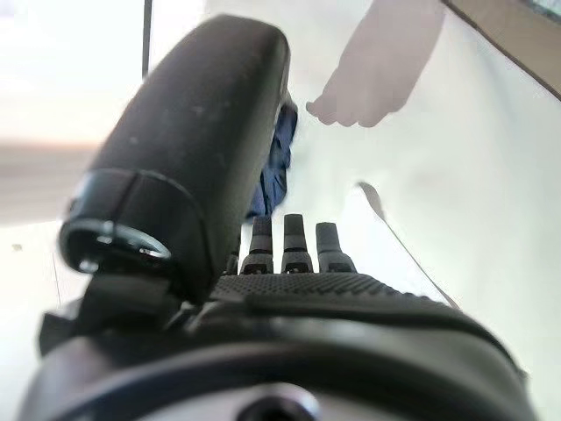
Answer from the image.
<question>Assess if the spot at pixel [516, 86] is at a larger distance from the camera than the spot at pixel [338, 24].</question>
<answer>no</answer>
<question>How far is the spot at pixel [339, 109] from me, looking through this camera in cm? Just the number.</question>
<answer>34.1</answer>
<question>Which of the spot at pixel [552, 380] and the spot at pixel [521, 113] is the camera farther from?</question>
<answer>spot at pixel [521, 113]</answer>
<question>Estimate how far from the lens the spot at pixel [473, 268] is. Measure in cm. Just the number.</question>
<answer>24.1</answer>
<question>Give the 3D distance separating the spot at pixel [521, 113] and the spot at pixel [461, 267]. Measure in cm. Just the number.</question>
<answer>16.7</answer>
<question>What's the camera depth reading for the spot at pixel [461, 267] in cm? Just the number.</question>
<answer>24.7</answer>
